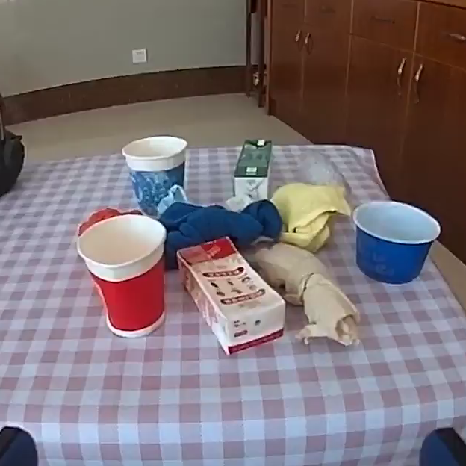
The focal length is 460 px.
> I'm about to grab the red paper cup. How wide is it? A rough figure will do.
6 centimetres.
> What is the longest measurement of the red paper cup? A rough figure will do.
10 centimetres.
> Which of the blue bowl at (392, 254) and the red paper cup is at the greater distance from the camera?
The blue bowl.
